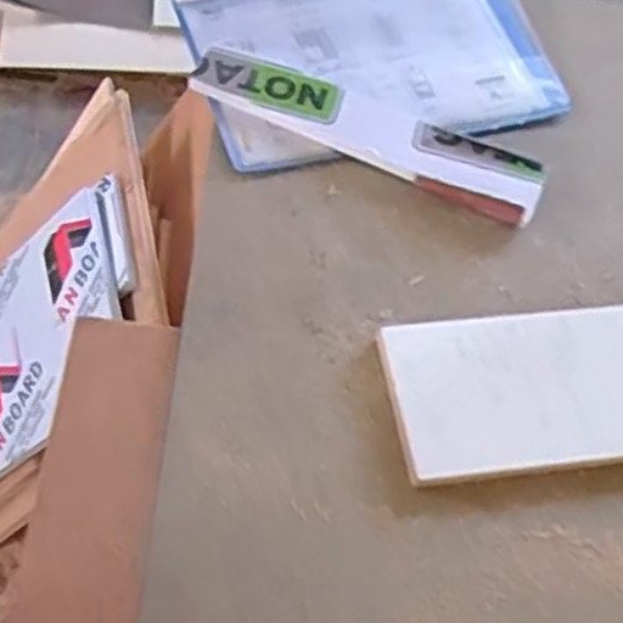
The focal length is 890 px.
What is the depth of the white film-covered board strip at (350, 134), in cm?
84.9
